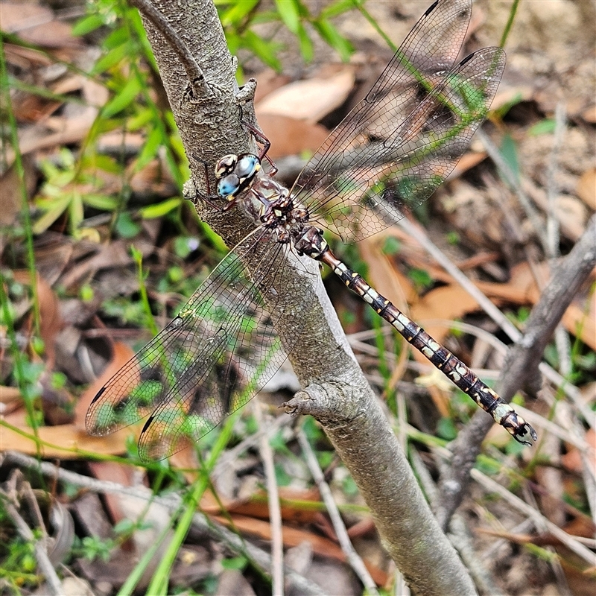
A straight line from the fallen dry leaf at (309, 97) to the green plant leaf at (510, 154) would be 0.05 m long.
